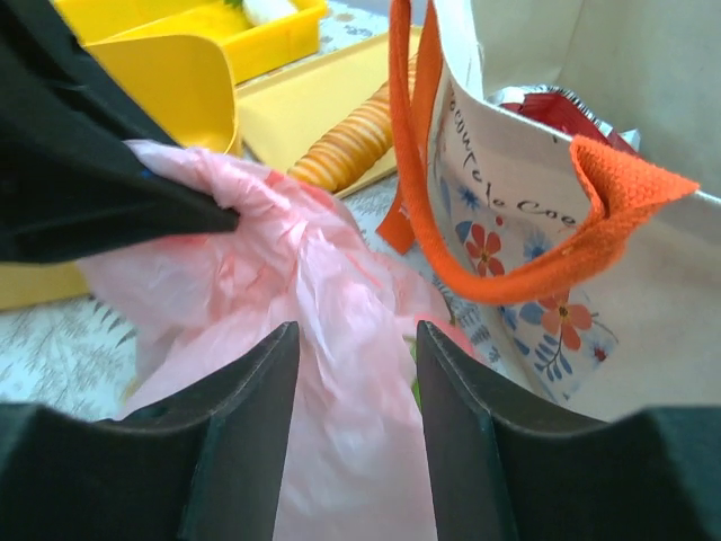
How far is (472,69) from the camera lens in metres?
0.211

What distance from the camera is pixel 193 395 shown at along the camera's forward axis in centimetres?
8.4

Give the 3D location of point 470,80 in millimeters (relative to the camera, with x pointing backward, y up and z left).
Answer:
(-207, 92, -51)

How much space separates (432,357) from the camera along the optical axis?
0.118m

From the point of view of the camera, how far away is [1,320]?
38.0 cm

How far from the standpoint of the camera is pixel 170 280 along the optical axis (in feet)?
0.638

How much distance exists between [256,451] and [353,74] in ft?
1.822

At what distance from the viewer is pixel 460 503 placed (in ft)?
0.280

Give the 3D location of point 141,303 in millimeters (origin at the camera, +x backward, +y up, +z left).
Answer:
(-198, -13, 99)

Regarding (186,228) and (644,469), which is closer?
(644,469)

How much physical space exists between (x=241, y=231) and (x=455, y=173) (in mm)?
156

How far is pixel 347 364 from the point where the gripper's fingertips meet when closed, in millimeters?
16

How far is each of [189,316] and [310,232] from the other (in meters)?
0.071

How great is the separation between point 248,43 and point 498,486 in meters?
0.570

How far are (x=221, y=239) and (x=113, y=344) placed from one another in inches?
9.41

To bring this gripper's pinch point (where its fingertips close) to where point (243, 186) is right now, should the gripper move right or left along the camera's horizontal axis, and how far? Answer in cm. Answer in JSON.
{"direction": "left", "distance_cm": 4.3}

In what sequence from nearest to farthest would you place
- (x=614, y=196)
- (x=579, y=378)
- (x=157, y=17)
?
(x=614, y=196), (x=579, y=378), (x=157, y=17)

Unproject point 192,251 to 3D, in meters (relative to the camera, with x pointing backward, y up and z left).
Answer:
(-0.192, 0.010, 0.073)

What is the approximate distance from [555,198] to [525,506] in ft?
0.537

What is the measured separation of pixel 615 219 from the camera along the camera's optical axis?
128 mm

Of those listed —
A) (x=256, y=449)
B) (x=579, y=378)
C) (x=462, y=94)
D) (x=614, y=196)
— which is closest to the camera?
(x=256, y=449)

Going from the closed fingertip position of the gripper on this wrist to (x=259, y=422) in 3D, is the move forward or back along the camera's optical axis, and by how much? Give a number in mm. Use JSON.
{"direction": "back", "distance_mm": 56}

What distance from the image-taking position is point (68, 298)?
389mm

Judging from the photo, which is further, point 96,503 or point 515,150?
point 515,150

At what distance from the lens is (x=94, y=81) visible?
137 mm

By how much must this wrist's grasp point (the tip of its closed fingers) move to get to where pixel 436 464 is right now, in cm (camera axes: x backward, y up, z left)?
(3.8, -2.8, -2.0)

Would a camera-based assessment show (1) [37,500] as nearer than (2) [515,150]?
Yes
